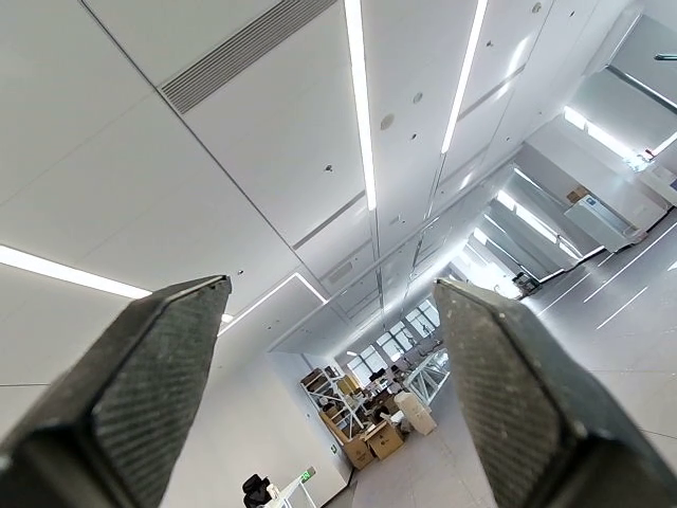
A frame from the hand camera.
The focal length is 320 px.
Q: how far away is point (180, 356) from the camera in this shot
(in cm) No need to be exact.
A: 7 centimeters
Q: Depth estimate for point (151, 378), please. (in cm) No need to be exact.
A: 6 centimeters
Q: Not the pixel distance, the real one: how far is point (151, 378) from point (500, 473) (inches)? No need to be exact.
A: 3 inches
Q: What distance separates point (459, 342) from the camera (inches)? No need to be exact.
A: 3 inches
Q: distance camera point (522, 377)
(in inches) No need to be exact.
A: 2 inches
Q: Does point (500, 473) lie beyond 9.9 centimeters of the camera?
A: no
